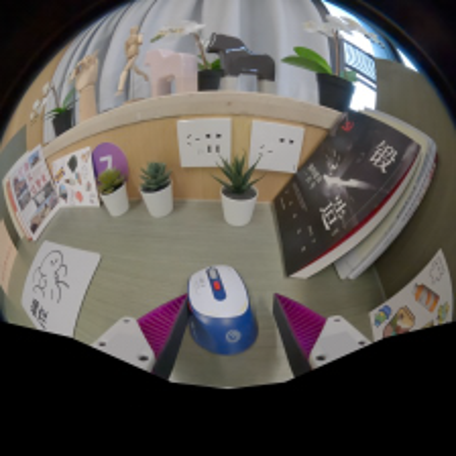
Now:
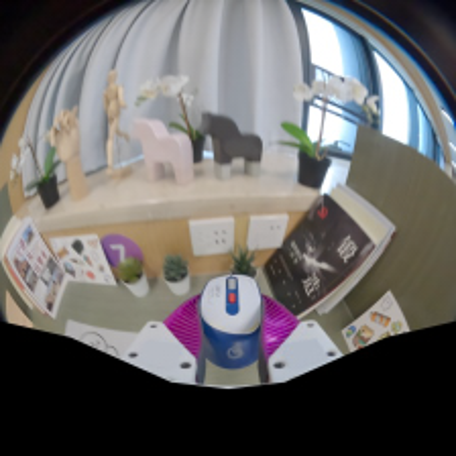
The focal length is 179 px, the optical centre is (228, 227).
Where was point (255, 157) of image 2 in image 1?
[267, 76]
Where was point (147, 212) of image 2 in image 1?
[136, 113]
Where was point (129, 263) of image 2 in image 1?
[109, 171]
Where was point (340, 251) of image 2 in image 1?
[375, 160]
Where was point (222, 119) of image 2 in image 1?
[230, 38]
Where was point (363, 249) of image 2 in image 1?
[405, 151]
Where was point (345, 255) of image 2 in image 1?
[381, 163]
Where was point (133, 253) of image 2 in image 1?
[119, 164]
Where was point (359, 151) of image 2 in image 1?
[380, 78]
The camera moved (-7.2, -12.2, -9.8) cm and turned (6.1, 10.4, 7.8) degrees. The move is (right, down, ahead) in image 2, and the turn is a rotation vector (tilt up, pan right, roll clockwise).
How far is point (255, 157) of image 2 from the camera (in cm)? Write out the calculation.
Match in image 1: (267, 76)
Lens distortion: too large to triangulate
Depth ≈ 38.7 cm
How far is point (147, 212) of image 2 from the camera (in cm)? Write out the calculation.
Match in image 1: (136, 113)
Lens distortion: too large to triangulate
Depth ≈ 31.3 cm
